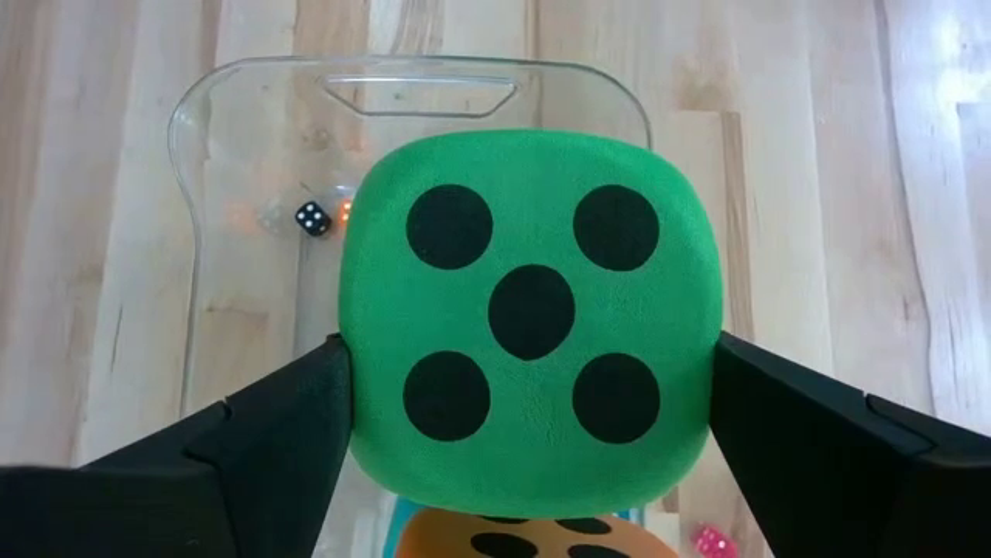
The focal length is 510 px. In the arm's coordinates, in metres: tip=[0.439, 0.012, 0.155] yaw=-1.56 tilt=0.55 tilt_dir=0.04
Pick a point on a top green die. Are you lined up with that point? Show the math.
Top green die: pixel (531, 316)
Where the gripper would land: (539, 365)
Error right in the picture ≈ -0.002 m
Error up in the picture ≈ 0.009 m
Picture right, in the arm's axes = (cos(yaw), sin(yaw)) = (cos(-1.56), sin(-1.56)) = (0.011, -1.000)
Picture up, in the arm's axes = (-sin(yaw), cos(yaw)) = (1.000, 0.011)
Move = error right × picture right + error up × picture up = -0.002 × (0.011, -1.000) + 0.009 × (1.000, 0.011) = (0.009, 0.002) m
Goal = tip + move = (0.439, 0.012) + (0.009, 0.002) = (0.448, 0.014) m
Distance to move = √(0.009² + 0.002²) = 0.009 m
Lined up (within 0.02 m)? 0.009 < 0.02, so yes
